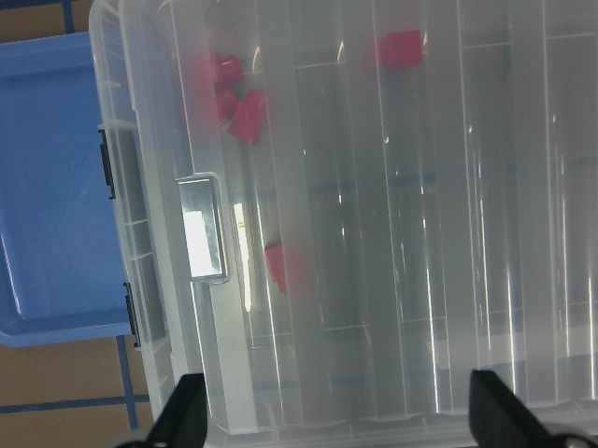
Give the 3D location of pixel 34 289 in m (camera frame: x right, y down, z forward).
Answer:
(-0.324, 0.078, 0.524)

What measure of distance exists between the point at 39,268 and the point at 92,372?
14.5 cm

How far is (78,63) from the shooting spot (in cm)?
48.4

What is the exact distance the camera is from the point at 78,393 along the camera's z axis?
0.545 meters

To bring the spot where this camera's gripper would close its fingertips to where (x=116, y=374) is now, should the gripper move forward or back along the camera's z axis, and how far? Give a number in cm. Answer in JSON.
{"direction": "forward", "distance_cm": 38.1}

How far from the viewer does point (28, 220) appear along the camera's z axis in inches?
20.20

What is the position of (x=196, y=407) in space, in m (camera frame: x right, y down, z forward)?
(-0.032, 0.056, 0.133)

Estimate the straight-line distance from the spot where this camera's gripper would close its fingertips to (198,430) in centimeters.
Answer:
5.1

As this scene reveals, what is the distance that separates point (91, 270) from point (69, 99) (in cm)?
20.0

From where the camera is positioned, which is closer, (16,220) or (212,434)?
(212,434)

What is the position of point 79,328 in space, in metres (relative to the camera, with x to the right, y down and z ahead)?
(-0.261, 0.120, 0.509)

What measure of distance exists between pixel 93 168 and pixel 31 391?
0.975 ft

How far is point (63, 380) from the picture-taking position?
543 millimetres

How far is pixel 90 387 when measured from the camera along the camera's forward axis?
544 millimetres

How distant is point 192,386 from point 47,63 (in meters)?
0.487

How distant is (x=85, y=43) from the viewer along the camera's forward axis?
1.537 ft

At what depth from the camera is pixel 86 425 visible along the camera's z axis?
551 millimetres

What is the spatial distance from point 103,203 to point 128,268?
20.7 cm

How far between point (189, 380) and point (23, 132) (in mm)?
486

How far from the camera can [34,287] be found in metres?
0.523

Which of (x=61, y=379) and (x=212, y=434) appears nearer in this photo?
(x=212, y=434)

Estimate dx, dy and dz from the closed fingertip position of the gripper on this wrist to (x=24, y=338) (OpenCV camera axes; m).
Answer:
(-0.338, 0.075, 0.348)

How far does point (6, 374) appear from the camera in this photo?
543 mm

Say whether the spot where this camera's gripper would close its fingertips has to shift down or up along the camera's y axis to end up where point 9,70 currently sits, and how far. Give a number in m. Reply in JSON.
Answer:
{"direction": "up", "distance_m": 0.232}
